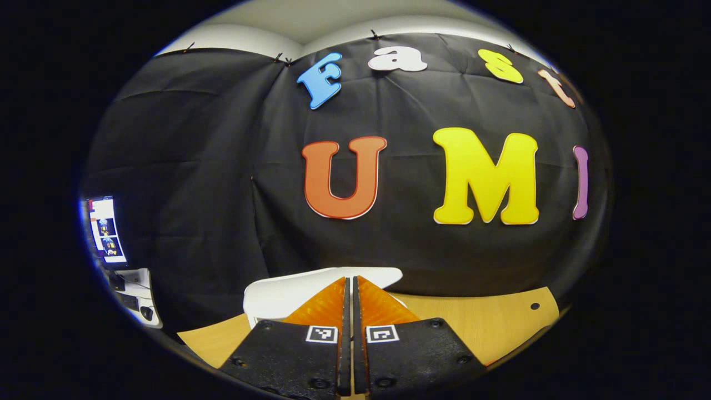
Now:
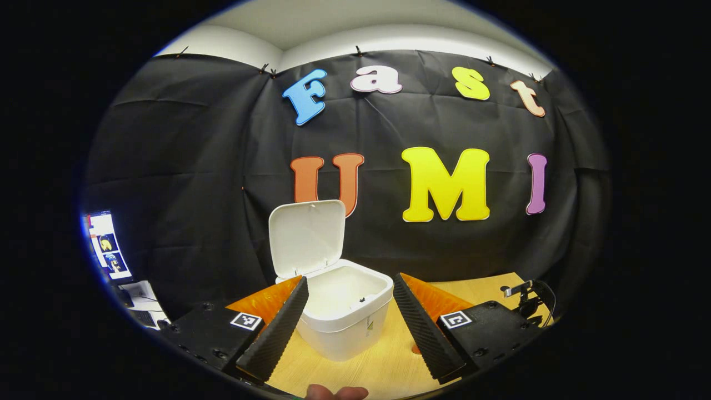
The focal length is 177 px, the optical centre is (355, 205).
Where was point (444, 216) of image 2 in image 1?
[486, 218]
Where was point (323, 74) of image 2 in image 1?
[338, 57]
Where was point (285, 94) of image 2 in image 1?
[300, 79]
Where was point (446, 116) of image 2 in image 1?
[481, 94]
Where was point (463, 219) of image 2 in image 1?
[509, 223]
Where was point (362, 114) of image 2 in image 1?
[383, 93]
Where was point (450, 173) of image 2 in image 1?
[494, 162]
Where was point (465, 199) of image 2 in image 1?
[513, 196]
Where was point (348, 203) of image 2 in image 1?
[366, 197]
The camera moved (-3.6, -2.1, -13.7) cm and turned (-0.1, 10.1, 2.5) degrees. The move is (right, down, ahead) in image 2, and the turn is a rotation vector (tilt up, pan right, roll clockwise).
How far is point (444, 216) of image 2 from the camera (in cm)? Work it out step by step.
In image 1: (486, 218)
Lens distortion: too large to triangulate
Estimated depth ≈ 58.5 cm
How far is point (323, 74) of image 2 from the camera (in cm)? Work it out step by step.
In image 1: (338, 57)
Lens distortion: too large to triangulate
Estimated depth ≈ 64.4 cm
